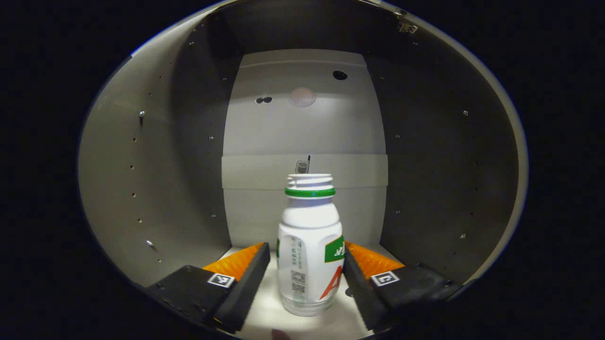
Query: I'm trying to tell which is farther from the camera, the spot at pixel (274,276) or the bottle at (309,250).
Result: The spot at pixel (274,276)
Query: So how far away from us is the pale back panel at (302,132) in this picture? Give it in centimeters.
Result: 30.5 centimeters
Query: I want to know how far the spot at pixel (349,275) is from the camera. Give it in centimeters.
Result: 9.0 centimeters
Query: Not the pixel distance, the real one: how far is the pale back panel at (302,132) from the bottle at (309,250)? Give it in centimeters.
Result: 26.2 centimeters
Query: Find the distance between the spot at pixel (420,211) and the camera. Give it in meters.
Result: 0.184 meters
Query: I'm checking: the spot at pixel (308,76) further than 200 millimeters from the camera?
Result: Yes
